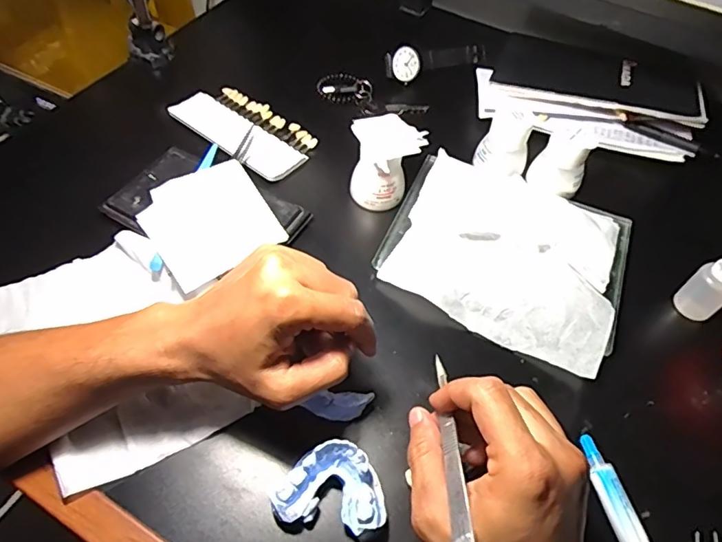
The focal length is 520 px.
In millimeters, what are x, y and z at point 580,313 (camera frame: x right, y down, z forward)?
(170, 33, 399)

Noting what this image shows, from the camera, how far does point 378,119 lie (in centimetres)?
45.6

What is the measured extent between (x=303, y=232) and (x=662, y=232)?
0.347 meters

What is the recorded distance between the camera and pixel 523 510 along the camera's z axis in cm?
24.1

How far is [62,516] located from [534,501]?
0.275 m

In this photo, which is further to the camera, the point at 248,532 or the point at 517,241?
the point at 517,241

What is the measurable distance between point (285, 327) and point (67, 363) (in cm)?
13.2

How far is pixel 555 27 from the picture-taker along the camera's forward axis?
0.654 meters

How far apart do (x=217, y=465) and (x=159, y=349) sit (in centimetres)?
9.0

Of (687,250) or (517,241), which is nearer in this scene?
(517,241)

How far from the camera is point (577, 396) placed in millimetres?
383

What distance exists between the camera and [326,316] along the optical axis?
292 mm

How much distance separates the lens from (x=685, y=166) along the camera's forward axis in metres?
0.523

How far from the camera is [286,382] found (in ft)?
0.987

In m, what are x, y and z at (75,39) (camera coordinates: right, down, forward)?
(-0.474, -0.384, 0.856)

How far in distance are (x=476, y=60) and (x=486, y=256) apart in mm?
308

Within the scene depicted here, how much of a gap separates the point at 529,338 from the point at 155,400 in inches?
11.09

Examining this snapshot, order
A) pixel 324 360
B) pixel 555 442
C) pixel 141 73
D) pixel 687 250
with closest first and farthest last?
pixel 555 442 < pixel 324 360 < pixel 687 250 < pixel 141 73

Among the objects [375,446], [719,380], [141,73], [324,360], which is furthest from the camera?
[141,73]

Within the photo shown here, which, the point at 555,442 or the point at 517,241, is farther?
the point at 517,241

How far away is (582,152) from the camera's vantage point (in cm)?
46.3

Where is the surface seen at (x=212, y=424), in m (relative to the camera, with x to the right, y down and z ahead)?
(-0.101, 0.104, 0.350)

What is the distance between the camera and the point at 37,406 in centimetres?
30.0
